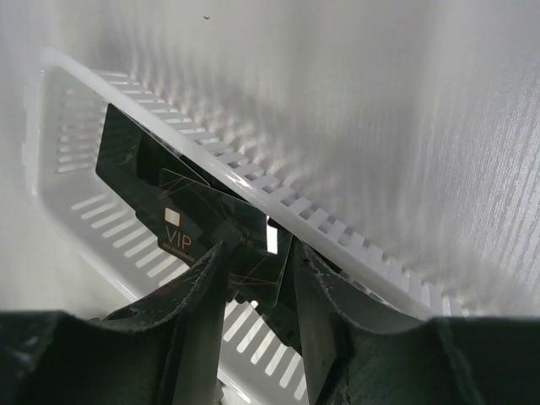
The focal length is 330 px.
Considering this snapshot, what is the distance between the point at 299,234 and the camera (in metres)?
0.13

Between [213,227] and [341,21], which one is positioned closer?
[341,21]

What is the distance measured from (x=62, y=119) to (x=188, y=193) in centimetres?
8.6

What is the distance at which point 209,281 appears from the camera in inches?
3.85

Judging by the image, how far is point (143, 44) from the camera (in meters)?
0.18

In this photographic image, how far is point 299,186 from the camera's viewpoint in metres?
0.16

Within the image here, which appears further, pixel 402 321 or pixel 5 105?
pixel 5 105

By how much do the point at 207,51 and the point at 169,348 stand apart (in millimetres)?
146

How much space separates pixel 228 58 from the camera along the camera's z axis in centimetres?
15.7

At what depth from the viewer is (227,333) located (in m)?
0.19

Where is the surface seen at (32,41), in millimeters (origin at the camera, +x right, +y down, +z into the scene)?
(-156, -108, 215)

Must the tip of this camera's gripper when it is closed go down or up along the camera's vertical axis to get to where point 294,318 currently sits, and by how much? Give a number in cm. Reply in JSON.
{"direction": "down", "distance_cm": 4.2}

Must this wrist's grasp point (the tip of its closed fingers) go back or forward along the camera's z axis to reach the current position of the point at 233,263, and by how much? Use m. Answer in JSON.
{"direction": "forward", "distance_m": 0.037}

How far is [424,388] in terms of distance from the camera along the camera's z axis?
37 millimetres

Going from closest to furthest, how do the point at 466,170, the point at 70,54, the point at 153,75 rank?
the point at 466,170 < the point at 153,75 < the point at 70,54

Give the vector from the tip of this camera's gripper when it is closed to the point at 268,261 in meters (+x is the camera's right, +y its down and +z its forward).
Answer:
(0.003, 0.010, 0.026)

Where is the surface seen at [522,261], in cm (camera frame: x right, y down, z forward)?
(10.0, 2.2, 13.0)

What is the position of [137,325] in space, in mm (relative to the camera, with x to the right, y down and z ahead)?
(-25, 23, 63)

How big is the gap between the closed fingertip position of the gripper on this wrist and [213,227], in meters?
0.05

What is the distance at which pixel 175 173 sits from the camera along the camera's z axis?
0.19 metres

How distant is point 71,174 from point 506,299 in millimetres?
249

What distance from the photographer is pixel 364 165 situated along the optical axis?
0.14 m

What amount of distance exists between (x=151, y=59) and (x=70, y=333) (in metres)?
0.18

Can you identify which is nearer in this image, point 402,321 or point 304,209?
point 402,321

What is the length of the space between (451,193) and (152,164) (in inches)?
6.24

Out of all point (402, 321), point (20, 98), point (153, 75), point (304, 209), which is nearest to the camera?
point (402, 321)

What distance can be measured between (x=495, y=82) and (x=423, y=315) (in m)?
0.09
